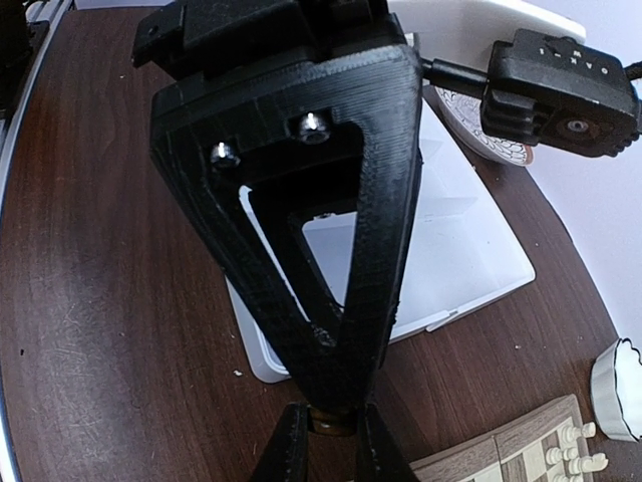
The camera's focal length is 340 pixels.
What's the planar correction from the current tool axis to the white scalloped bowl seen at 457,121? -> 177 mm to the right, 64 mm up.
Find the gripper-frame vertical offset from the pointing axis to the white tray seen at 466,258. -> 62 mm down.
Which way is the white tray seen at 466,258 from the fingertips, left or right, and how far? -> 140 mm to the right.
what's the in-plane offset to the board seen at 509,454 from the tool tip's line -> 139 mm to the right, 146 mm down.
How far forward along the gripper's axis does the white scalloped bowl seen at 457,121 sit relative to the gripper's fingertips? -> About 390 mm.
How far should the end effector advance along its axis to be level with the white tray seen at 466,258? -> About 227 mm.
